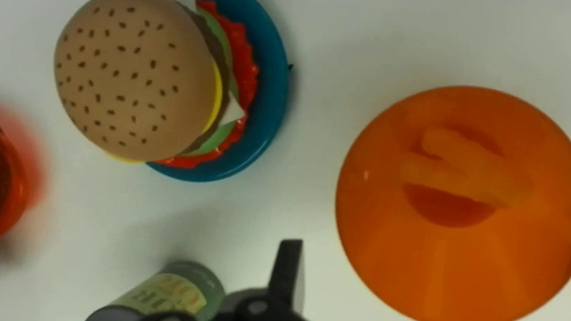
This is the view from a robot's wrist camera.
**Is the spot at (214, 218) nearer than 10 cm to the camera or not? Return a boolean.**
False

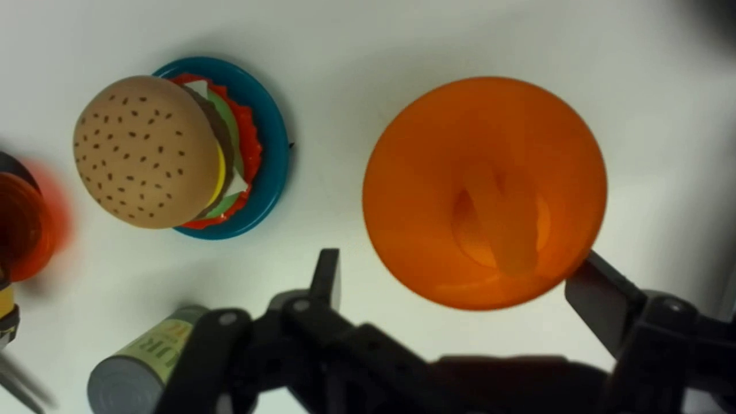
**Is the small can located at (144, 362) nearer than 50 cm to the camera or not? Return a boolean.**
True

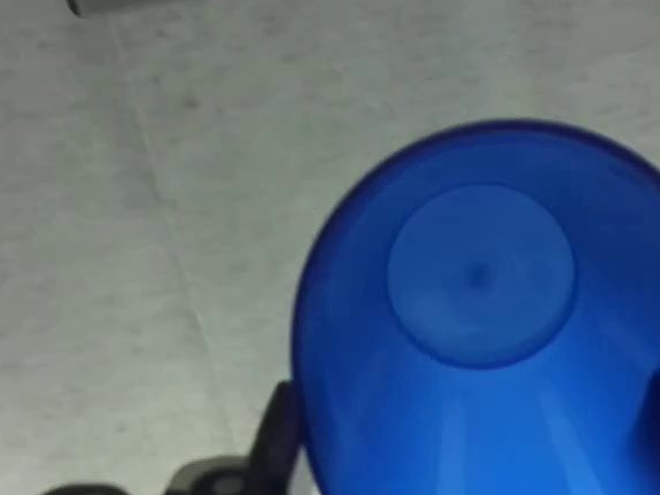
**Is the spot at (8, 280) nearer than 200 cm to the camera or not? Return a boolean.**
True

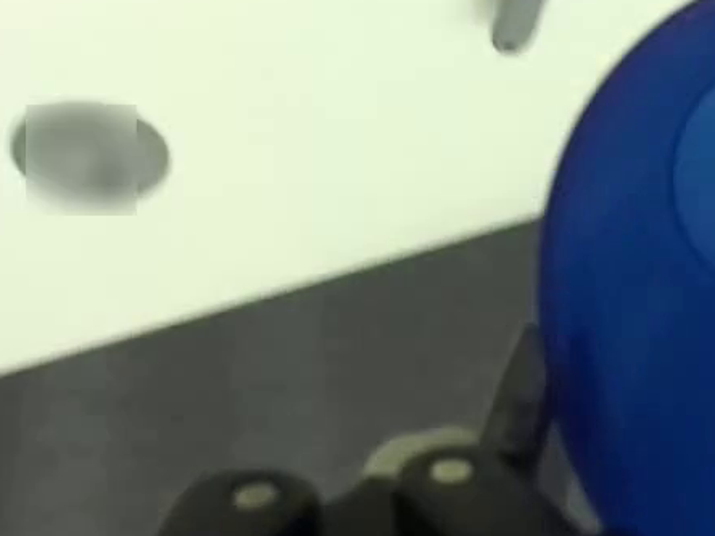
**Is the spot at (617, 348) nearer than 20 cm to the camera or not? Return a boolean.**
True

